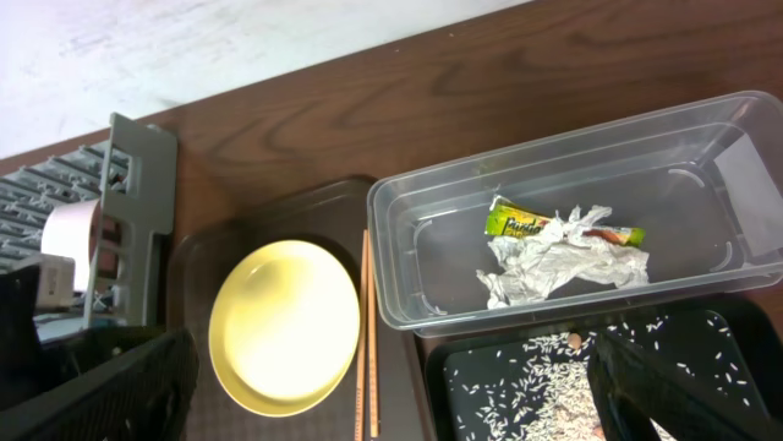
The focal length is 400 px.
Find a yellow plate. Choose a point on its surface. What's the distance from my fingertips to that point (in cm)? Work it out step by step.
Where the fingertips would meet: pixel (387, 364), depth ≈ 9.5 cm
Yellow plate: pixel (284, 320), depth ≈ 45.0 cm
Forward = object depth - fingertip depth = 45.0 - 9.5 = 35.5 cm
Right of the fingertips ≈ -11.7 cm
Down from the fingertips ≈ 8.0 cm
Distance = √(forward² + right² + down²) = √(35.5² + (-11.7)² + 8.0²) = 38.2 cm
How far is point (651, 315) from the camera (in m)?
0.349
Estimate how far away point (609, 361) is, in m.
0.083
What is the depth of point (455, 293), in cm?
40.4
